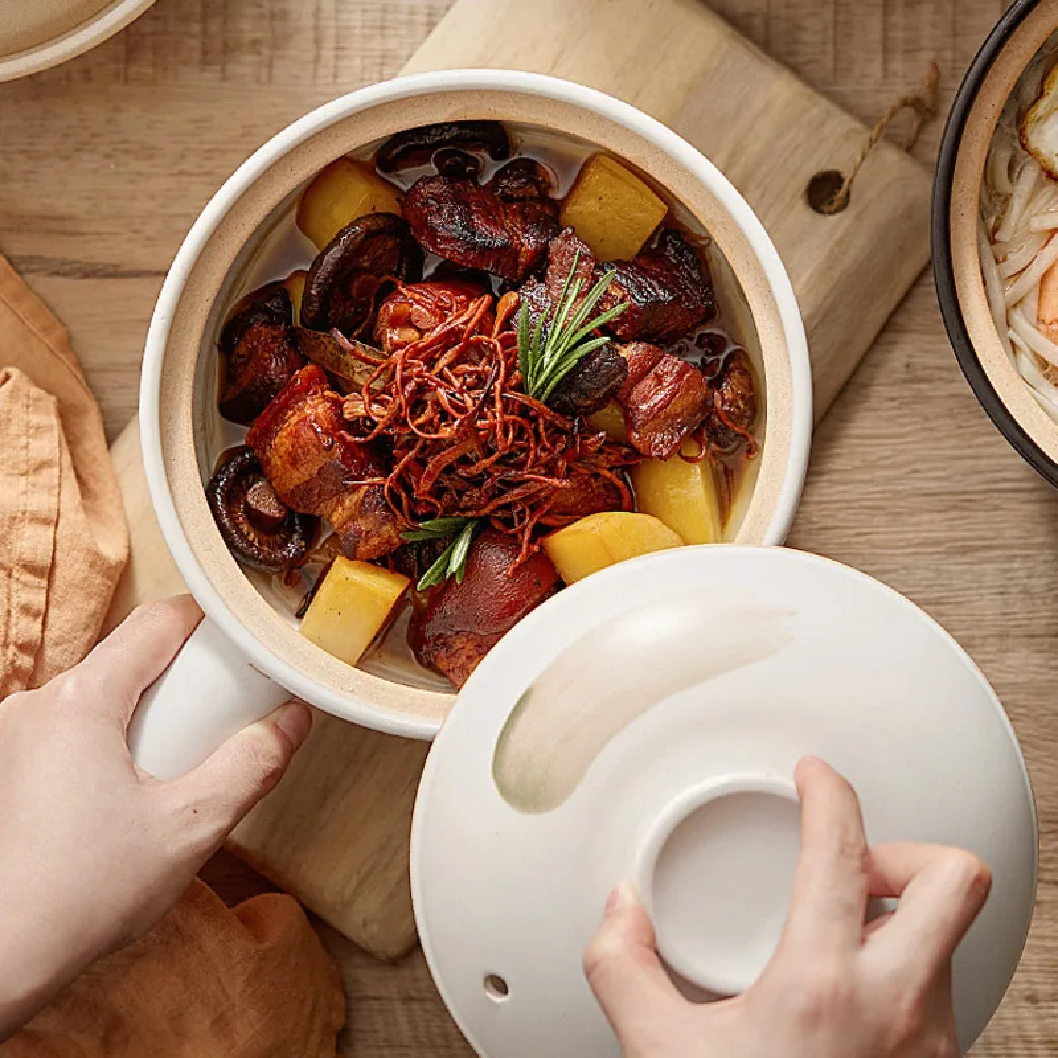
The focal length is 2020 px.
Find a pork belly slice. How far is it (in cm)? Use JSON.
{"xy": [324, 466], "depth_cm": 63.0}
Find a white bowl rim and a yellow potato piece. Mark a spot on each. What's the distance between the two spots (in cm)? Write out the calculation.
White bowl rim: pixel (303, 134), depth ≈ 59.7 cm
Yellow potato piece: pixel (605, 542), depth ≈ 62.5 cm
Difference across the image ≈ 15.1 cm
Depth difference = 62.5 − 59.7 = 2.8 cm
Total distance = √(difference across the image² + depth difference²) = √(15.1² + 2.8²) = 15.4 cm
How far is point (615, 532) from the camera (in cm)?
62.4
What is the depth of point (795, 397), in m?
0.597
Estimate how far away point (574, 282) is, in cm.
62.3
